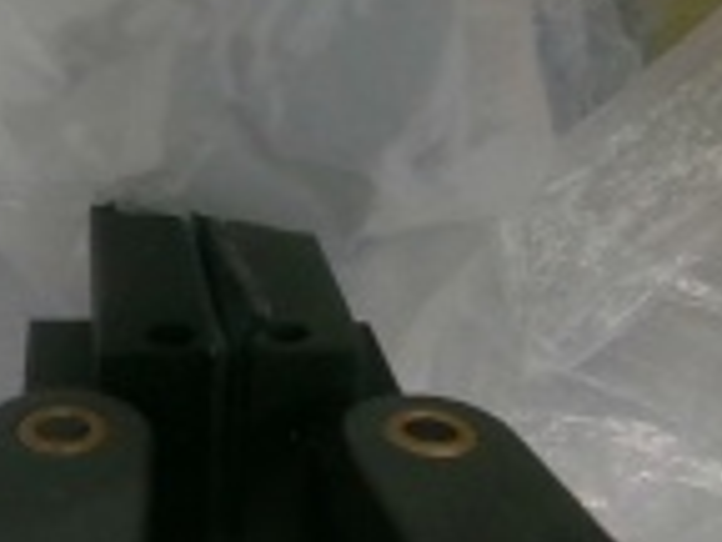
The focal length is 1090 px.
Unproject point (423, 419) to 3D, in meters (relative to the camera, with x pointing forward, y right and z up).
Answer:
(0.083, 0.004, -0.011)

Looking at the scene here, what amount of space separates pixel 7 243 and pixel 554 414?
0.232ft

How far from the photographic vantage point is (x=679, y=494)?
150 mm

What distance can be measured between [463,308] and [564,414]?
0.019m

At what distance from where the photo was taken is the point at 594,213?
153 millimetres

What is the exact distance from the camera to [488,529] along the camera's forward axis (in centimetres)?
7.1

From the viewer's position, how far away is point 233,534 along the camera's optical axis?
0.089 m

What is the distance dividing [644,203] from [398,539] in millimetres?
98

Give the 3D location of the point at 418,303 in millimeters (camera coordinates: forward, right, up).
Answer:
(136, 6, -4)

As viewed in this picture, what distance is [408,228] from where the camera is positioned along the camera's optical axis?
133 mm

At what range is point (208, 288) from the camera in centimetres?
9.8

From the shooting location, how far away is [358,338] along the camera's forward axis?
9.0 cm

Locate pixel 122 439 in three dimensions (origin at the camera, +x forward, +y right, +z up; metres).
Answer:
(0.076, -0.017, -0.012)

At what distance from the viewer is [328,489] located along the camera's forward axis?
0.267ft

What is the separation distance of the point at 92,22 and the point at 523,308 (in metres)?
0.064

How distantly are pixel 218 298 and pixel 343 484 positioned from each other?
0.083 feet

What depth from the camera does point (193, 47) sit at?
0.391 ft
